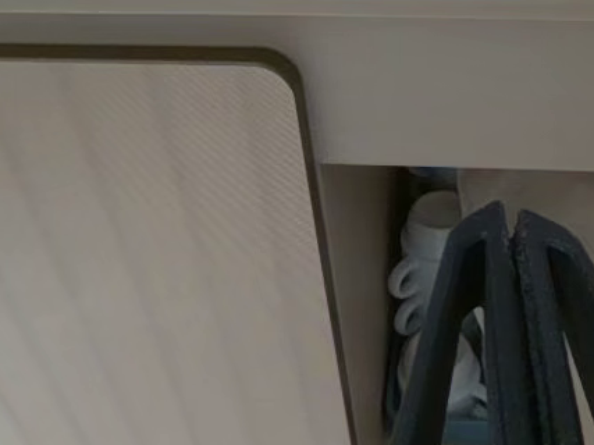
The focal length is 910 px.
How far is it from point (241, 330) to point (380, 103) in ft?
0.623

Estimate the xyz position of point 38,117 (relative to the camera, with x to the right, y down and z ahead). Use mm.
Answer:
(-128, -53, 488)

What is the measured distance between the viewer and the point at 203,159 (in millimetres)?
485

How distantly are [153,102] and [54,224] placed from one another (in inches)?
4.60

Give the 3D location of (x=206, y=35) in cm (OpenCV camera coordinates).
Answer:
(-4.1, -8.9, 44.8)

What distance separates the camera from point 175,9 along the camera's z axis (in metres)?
0.436

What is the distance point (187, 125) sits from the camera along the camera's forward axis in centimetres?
47.3

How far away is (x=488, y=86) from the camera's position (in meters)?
0.435

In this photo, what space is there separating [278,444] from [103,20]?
339 mm

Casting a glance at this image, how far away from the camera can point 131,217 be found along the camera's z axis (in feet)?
1.722

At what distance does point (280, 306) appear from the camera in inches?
21.81

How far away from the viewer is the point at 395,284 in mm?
781

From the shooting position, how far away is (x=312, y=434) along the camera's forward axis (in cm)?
64.3

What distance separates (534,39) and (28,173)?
280 mm

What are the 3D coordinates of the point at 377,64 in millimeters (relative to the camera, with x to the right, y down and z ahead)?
(41, -76, 440)

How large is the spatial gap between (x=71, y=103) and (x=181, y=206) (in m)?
0.078

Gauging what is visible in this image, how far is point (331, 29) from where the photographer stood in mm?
432

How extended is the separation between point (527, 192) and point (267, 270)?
256 millimetres
